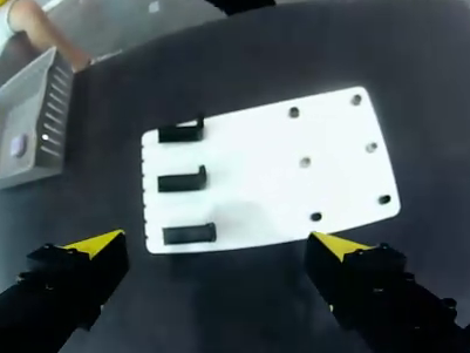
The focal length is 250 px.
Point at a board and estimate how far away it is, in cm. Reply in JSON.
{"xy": [265, 169], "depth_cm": 27.0}
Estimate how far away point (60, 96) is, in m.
0.373
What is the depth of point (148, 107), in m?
0.343
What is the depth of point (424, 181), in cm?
22.0
